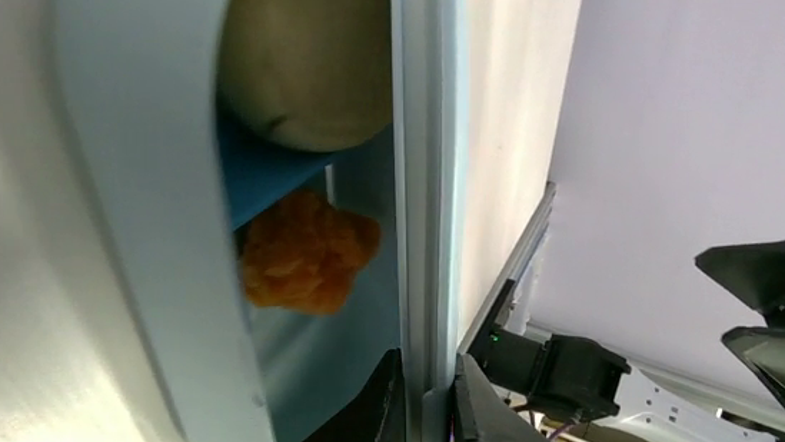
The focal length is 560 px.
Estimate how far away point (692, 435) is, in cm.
57.1
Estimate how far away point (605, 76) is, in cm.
69.8
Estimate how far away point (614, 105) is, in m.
0.72
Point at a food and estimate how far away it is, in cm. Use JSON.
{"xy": [305, 248], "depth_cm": 16.0}
